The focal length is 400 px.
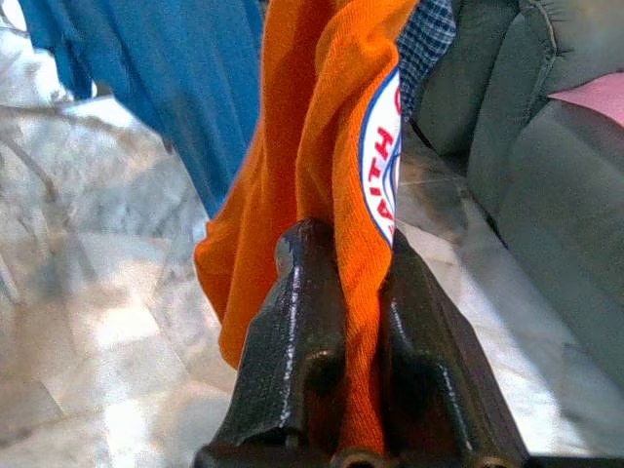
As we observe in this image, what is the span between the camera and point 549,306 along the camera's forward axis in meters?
0.905

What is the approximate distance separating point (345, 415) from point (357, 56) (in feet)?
0.196

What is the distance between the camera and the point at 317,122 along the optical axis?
0.076 meters

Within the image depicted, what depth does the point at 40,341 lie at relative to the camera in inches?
33.79

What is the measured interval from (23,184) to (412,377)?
1390 millimetres

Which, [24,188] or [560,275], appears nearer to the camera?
[560,275]

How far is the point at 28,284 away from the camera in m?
0.938

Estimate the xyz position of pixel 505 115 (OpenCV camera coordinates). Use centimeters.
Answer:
(41.1, -23.9, 83.8)

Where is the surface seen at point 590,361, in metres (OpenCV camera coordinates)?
(0.595, 0.285, 0.843)

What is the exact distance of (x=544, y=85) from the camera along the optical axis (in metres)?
0.712

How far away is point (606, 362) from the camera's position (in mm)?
788

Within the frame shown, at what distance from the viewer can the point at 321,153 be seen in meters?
0.079

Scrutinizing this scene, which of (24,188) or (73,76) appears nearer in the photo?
(73,76)

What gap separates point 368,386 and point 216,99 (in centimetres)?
74.7

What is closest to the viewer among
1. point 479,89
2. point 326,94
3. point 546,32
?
point 326,94

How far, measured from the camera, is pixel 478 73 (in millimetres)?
903

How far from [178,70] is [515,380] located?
0.870m

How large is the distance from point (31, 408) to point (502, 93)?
1.159 m

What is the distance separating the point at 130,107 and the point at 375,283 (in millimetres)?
659

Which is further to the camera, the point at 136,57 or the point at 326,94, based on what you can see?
the point at 136,57

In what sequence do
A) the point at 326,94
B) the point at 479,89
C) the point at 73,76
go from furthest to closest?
the point at 479,89
the point at 73,76
the point at 326,94

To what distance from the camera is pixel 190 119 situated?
2.276ft

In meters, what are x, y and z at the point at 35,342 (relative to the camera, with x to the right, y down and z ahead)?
(-0.600, 0.249, 0.857)
